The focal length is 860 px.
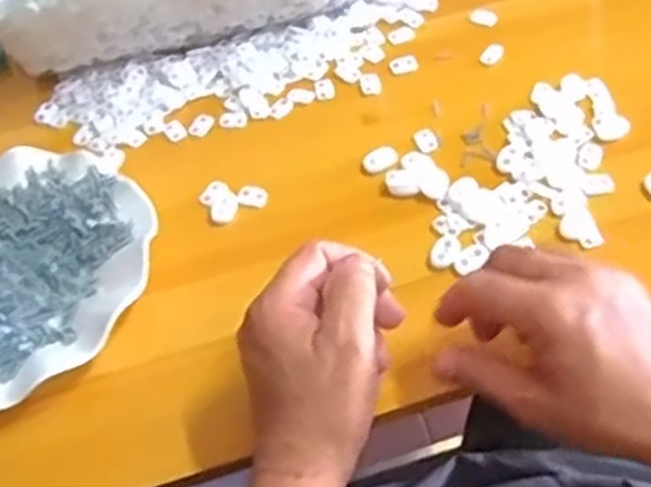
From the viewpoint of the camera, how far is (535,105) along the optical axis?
0.576m

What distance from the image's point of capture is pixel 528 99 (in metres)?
0.583

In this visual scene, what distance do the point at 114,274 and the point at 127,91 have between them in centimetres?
16.9

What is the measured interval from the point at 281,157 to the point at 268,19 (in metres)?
0.124

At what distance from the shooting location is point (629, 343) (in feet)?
1.283

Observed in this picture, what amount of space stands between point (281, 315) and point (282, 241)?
0.133 m

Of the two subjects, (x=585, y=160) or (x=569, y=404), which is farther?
(x=585, y=160)

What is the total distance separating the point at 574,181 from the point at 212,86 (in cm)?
27.3

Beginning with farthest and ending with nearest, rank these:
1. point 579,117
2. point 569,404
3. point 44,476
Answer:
point 579,117, point 44,476, point 569,404

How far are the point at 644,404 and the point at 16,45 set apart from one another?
48.5 cm

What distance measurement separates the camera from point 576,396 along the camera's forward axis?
15.45 inches

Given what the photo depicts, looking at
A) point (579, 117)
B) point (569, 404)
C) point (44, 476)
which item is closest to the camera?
point (569, 404)

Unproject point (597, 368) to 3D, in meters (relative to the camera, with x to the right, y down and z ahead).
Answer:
(0.126, 0.057, 0.389)

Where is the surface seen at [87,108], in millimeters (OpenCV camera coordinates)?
(-169, -99, 649)

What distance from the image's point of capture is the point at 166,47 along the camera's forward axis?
0.659 meters

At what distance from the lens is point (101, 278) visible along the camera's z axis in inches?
21.54

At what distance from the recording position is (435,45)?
63.1 cm

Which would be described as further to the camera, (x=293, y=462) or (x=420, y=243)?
(x=420, y=243)

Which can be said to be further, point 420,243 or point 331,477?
point 420,243

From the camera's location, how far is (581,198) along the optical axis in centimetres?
52.3

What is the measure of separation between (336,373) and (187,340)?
0.147 meters

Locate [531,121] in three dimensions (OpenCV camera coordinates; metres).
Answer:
(0.139, -0.082, 0.563)

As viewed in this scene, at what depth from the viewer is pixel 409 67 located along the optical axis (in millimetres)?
622
